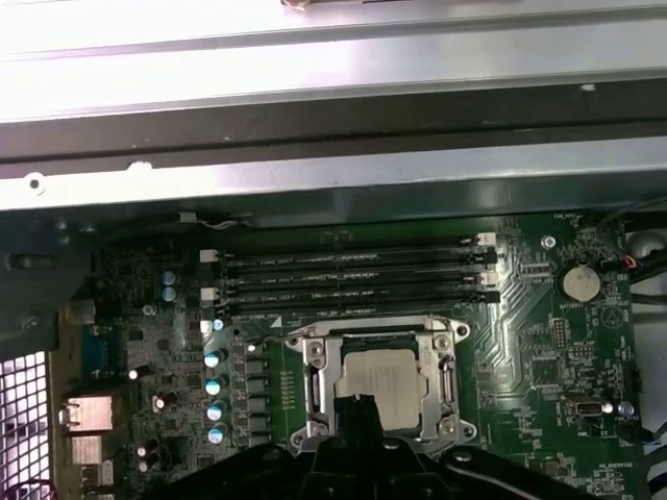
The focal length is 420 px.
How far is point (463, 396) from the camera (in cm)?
22.9
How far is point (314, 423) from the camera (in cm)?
22.5
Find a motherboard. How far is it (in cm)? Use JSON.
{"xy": [485, 328], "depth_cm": 23.0}
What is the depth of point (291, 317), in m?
0.233
